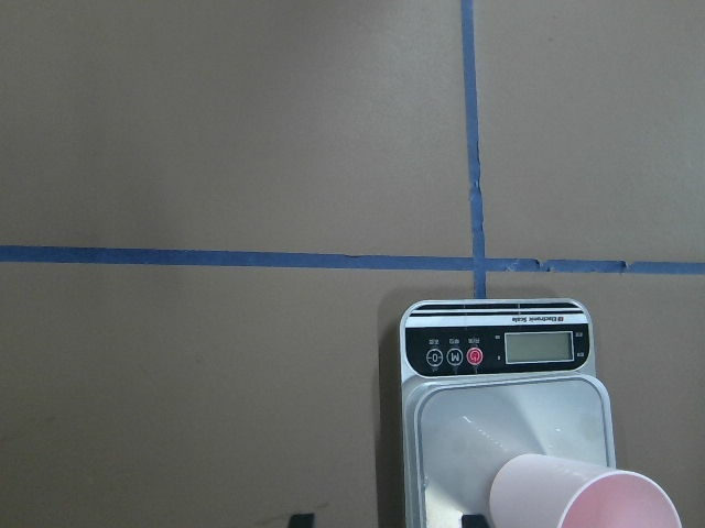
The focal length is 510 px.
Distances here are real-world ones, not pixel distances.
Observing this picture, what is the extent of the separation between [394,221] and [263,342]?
12.5 cm

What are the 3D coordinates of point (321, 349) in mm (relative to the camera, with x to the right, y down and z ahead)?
(-22, 56, 347)

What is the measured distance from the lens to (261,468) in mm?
330

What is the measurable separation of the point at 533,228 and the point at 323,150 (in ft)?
0.564

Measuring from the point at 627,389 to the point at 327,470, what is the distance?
0.242m

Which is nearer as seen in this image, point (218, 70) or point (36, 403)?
point (36, 403)

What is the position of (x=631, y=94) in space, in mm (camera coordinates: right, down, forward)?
(235, -146, 430)

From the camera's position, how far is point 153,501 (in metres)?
0.313

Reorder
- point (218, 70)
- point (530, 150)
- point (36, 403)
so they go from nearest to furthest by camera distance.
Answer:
point (36, 403) < point (218, 70) < point (530, 150)

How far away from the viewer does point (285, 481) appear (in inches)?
13.09

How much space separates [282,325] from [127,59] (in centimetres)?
20.3

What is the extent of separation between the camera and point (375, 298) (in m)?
0.360

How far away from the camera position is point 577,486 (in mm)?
258

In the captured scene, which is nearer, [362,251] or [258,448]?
[258,448]

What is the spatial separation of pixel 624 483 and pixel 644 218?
238 mm

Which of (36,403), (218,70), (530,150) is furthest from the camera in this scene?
(530,150)

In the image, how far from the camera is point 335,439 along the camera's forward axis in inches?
13.51

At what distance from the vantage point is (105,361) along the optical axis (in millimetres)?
315

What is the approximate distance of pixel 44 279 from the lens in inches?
12.28

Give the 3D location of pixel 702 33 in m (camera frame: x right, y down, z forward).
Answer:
(0.313, -0.210, 0.456)

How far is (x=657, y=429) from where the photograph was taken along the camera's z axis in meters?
0.402

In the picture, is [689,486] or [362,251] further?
[689,486]

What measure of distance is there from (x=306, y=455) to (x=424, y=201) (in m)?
0.195
